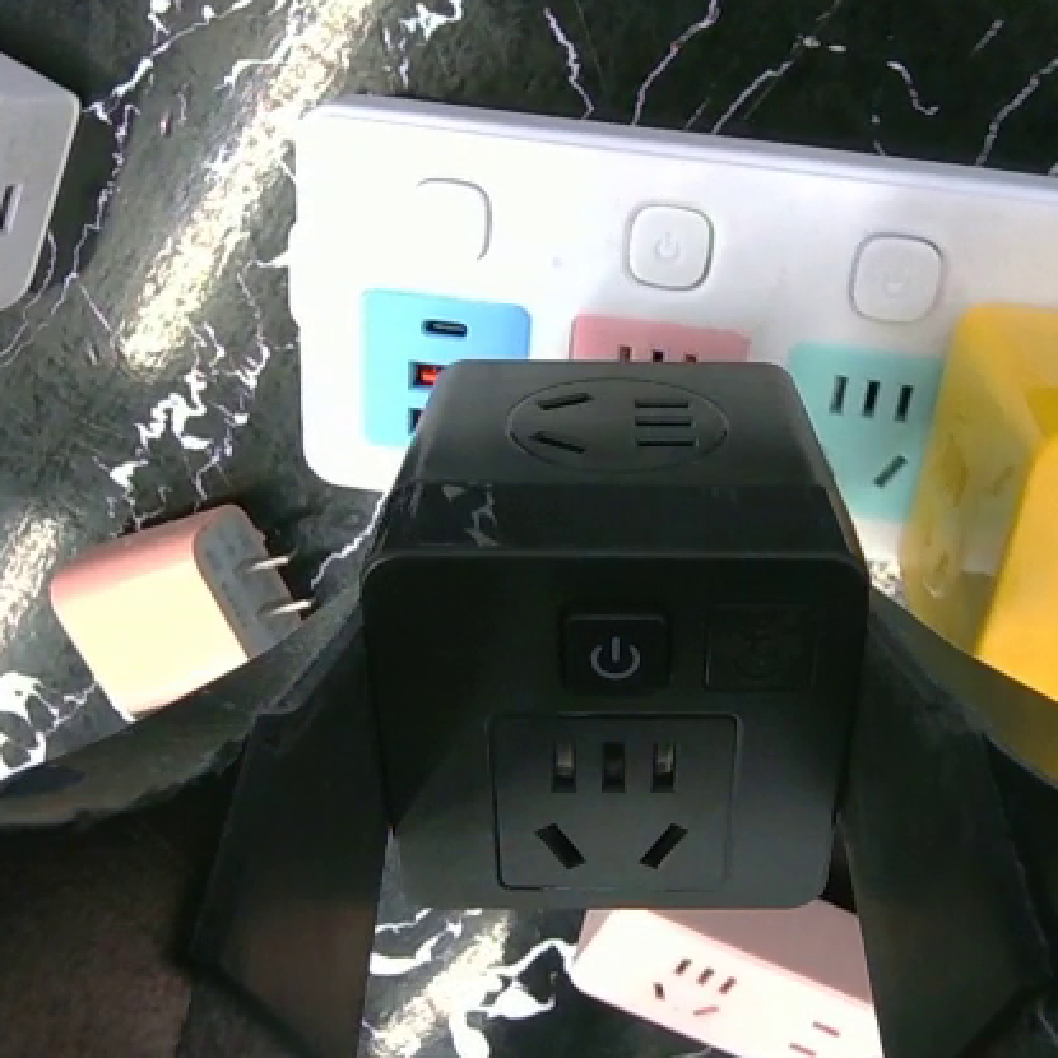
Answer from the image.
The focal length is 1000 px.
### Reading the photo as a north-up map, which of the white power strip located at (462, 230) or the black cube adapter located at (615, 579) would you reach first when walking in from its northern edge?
the white power strip

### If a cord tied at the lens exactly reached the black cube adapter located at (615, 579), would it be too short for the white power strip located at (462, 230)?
yes

